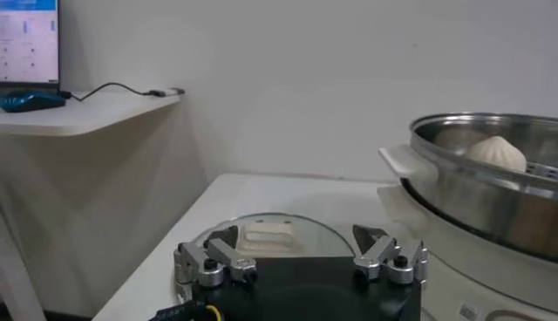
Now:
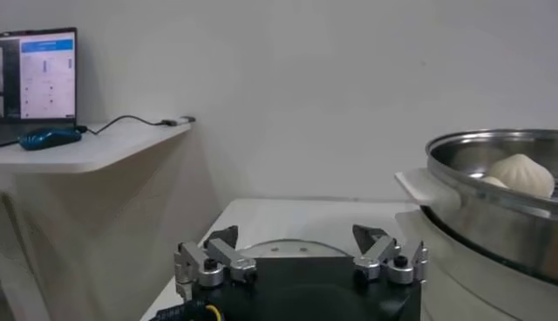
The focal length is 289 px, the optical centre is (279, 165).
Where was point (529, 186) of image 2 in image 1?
[504, 166]
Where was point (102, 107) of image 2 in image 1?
[87, 75]
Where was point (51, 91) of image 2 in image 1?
[32, 53]
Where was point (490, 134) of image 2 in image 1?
[471, 117]
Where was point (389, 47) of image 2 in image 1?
[382, 27]
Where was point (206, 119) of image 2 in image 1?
[194, 92]
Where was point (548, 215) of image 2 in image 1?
[518, 188]
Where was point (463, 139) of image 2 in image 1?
[446, 120]
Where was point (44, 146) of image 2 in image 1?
[25, 108]
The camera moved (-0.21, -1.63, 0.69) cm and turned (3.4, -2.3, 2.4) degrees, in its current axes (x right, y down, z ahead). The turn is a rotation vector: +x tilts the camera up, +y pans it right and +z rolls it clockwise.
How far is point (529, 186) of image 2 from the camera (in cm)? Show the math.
In image 1: (504, 166)
Lens distortion: small
Without the rotation = (504, 166) rotated by (-3.4, 2.3, -2.4) degrees = (524, 173)
Disparity in y = 173 - 186 = -13 px
Pixels from centre = 173 - 165 = 8 px
Depth = (focal length · move down - pixels from centre · move ahead) / disparity = (289 · (-1.63) - 8 · 0.69) / (-13) = (-471.07 - 5.52) / (-13) = -476.59 / (-13) = 36.7 cm
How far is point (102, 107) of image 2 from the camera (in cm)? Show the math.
In image 1: (87, 75)
Lens distortion: small
Without the rotation = (87, 75) rotated by (-3.4, 2.3, -2.4) degrees = (103, 103)
Disparity in y = 103 - 107 = -4 px, too small to triangulate
Depth ≈ 81.9 cm
